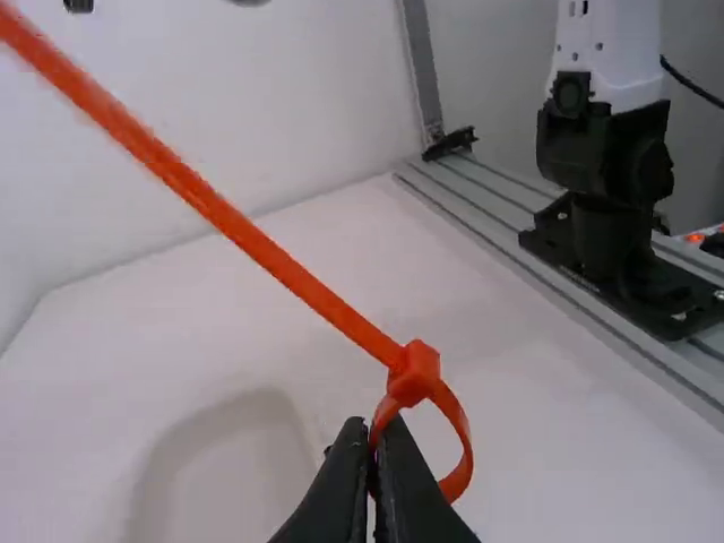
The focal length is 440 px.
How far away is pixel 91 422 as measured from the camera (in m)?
0.459

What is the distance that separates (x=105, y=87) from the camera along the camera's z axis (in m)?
0.690

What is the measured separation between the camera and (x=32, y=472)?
418mm

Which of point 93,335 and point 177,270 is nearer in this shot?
point 93,335

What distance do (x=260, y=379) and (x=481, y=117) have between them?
2.209 ft

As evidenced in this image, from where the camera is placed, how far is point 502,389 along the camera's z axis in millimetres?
368

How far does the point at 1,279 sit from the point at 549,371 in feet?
2.721

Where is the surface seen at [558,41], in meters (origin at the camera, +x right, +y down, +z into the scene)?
(0.133, -0.168, 0.313)

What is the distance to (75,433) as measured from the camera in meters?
0.449

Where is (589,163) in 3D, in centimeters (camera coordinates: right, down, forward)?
(15.9, -8.2, 32.0)

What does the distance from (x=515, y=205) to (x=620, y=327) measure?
0.799 feet

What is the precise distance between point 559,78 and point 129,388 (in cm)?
52.1

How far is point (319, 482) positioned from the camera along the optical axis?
0.064 metres

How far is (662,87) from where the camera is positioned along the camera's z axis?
308mm

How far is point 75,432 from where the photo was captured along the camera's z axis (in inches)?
17.76

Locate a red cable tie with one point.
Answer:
[243,242]

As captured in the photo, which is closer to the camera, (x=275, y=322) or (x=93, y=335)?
(x=275, y=322)

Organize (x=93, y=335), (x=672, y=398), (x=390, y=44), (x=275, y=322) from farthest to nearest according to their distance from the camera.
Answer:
(x=390, y=44)
(x=93, y=335)
(x=275, y=322)
(x=672, y=398)
